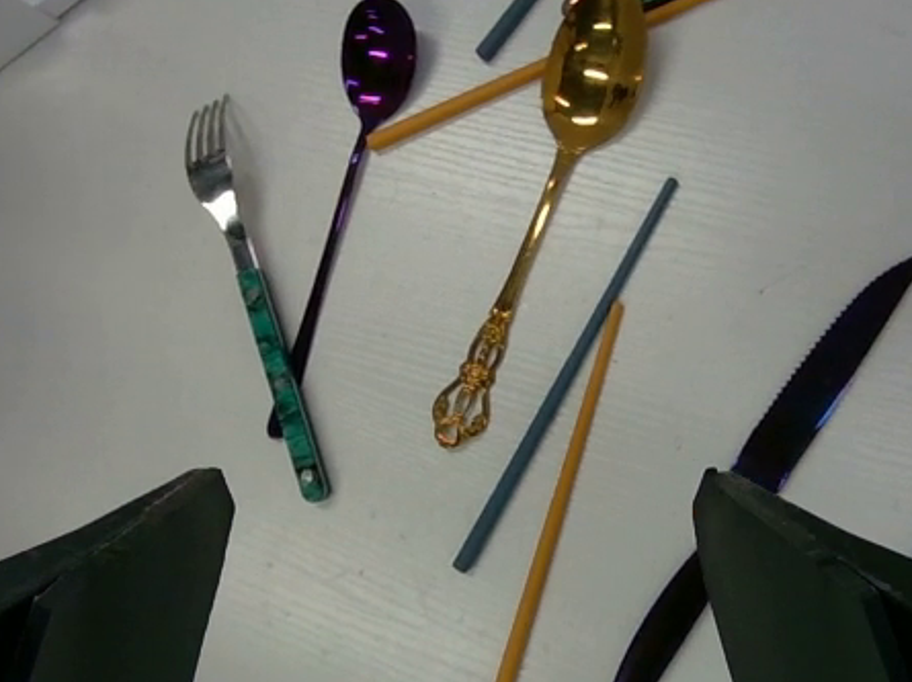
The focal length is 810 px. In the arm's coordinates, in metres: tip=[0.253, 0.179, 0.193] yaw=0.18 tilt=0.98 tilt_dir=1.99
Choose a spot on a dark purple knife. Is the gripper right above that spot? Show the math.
Dark purple knife: at (806, 400)
Spot straight below the gripper: (622, 464)
Error right in the picture ≈ 0.071 m
Error up in the picture ≈ 0.025 m
Picture right, in the arm's axes = (cos(yaw), sin(yaw)) = (cos(0.18), sin(0.18)) = (0.984, 0.179)
Picture up, in the arm's axes = (-sin(yaw), cos(yaw)) = (-0.179, 0.984)
Move = error right × picture right + error up × picture up = 0.071 × (0.984, 0.179) + 0.025 × (-0.179, 0.984) = (0.065, 0.037) m
Target = tip + move = (0.253, 0.179) + (0.065, 0.037) = (0.318, 0.216) m
Length of the move = √(0.065² + 0.037²) = 0.075 m
Lined up (within 0.02 m)? 0.075 ≥ 0.02, so no
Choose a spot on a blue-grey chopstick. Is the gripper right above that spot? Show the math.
Blue-grey chopstick: at (507, 486)
Spot straight below the gripper: (622, 464)
Error right in the picture ≈ -0.047 m
Error up in the picture ≈ -0.010 m
Picture right, in the arm's axes = (cos(yaw), sin(yaw)) = (cos(0.18), sin(0.18)) = (0.984, 0.179)
Picture up, in the arm's axes = (-sin(yaw), cos(yaw)) = (-0.179, 0.984)
Move = error right × picture right + error up × picture up = -0.047 × (0.984, 0.179) + (-0.010) × (-0.179, 0.984) = (-0.044, -0.018) m
Target = tip + move = (0.253, 0.179) + (-0.044, -0.018) = (0.209, 0.161) m
Length of the move = √((-0.044)² + (-0.018)²) = 0.048 m
Lined up (within 0.02 m)? 0.048 ≥ 0.02, so no
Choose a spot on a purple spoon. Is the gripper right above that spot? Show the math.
Purple spoon: at (378, 52)
Spot straight below the gripper: (622, 464)
Error right in the picture ≈ -0.098 m
Error up in the picture ≈ 0.181 m
Picture right, in the arm's axes = (cos(yaw), sin(yaw)) = (cos(0.18), sin(0.18)) = (0.984, 0.179)
Picture up, in the arm's axes = (-sin(yaw), cos(yaw)) = (-0.179, 0.984)
Move = error right × picture right + error up × picture up = -0.098 × (0.984, 0.179) + 0.181 × (-0.179, 0.984) = (-0.129, 0.161) m
Target = tip + move = (0.253, 0.179) + (-0.129, 0.161) = (0.124, 0.340) m
Length of the move = √((-0.129)² + 0.161²) = 0.206 m
Lined up (within 0.02 m)? 0.206 ≥ 0.02, so no
